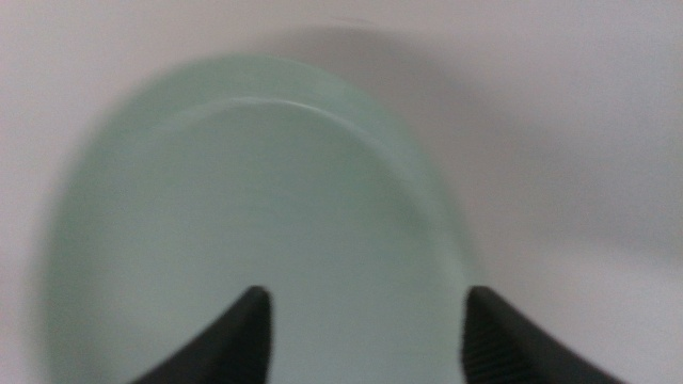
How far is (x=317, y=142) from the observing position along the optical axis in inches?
7.48

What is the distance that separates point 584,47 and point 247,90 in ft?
0.424

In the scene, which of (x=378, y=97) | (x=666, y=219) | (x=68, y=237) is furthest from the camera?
(x=68, y=237)

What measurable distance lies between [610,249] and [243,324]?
0.390 feet

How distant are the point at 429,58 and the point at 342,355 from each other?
0.374 ft

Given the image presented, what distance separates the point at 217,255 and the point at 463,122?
11.1 cm

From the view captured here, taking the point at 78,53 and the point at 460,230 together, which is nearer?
the point at 460,230

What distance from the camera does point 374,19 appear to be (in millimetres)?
192

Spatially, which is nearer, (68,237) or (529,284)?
(529,284)

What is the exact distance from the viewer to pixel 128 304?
21.2 cm

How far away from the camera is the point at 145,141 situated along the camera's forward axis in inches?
8.81

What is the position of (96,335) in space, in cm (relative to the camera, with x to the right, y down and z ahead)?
(-10.4, 6.2, 21.2)

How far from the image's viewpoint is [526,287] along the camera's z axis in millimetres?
157

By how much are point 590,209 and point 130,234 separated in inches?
7.29

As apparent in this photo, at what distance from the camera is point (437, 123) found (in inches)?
6.94

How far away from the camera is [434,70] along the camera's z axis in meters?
0.180

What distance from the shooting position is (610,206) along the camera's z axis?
0.504ft

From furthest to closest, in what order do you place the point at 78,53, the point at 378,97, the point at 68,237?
the point at 78,53 → the point at 68,237 → the point at 378,97

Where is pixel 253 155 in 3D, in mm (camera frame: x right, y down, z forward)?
(-34, -16, 200)

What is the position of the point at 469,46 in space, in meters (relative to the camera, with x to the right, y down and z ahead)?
(0.049, -0.054, 0.177)

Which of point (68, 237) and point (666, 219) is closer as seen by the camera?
point (666, 219)

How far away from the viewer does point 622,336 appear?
0.145m

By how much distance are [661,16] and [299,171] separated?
13.6 centimetres
